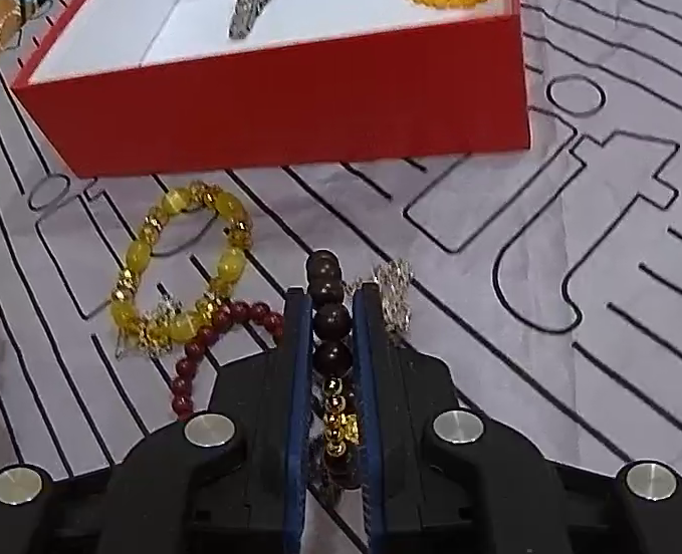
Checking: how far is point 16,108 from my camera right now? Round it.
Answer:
36 centimetres.
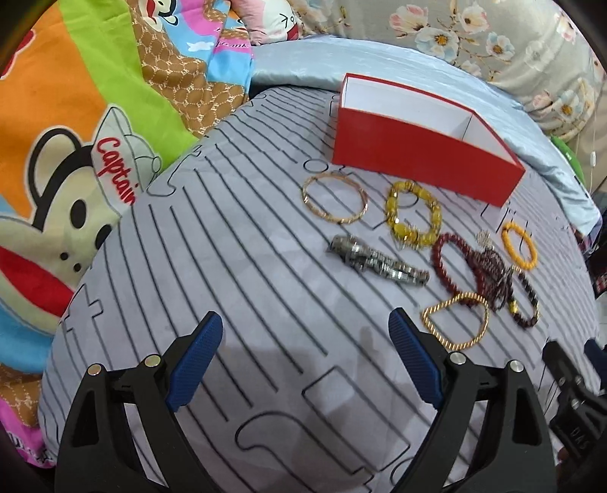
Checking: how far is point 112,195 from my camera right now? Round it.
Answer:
17 centimetres.
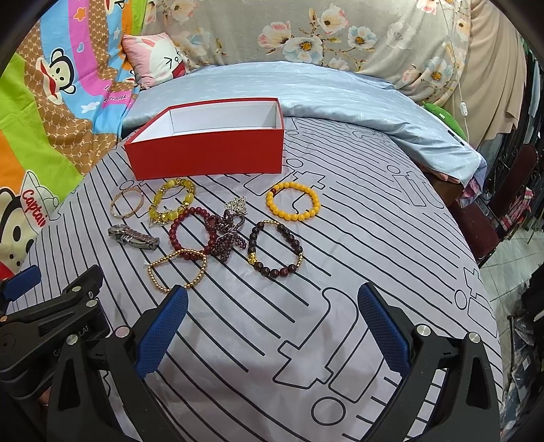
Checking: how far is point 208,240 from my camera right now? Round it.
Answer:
21 centimetres.
